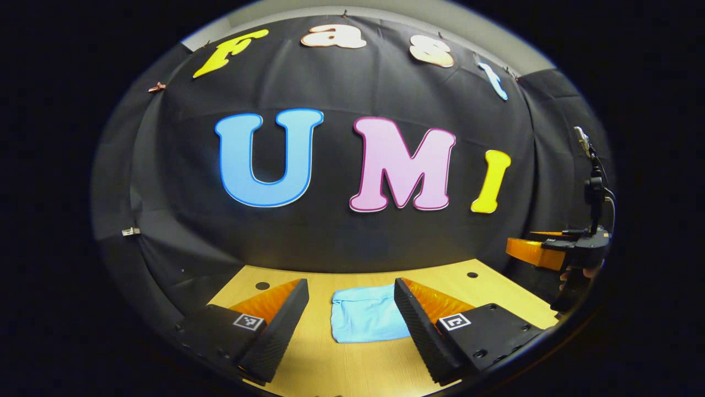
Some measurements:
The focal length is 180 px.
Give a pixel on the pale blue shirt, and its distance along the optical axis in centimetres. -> (366, 312), 42 cm
